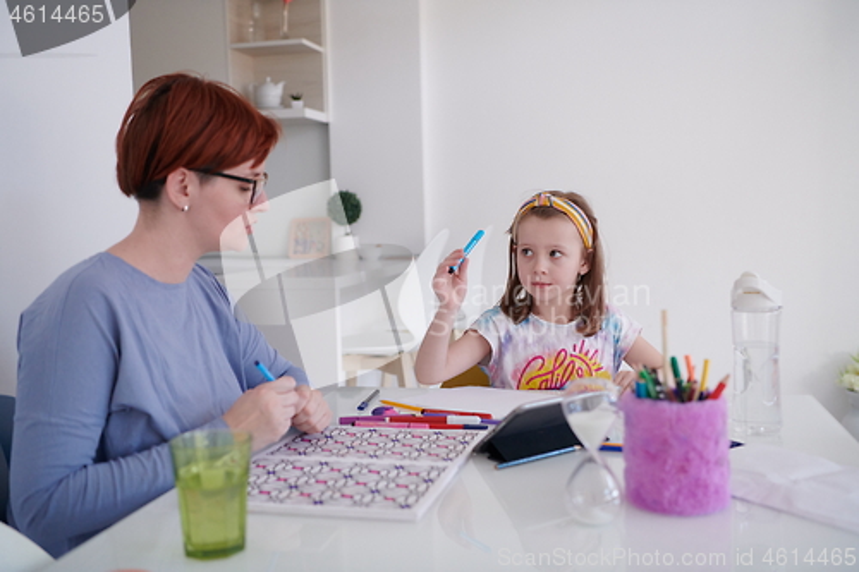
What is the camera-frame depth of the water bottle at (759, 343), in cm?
118.9
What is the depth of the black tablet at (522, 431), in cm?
100.8
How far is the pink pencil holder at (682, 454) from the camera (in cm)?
76.6
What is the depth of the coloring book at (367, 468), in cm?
92.7
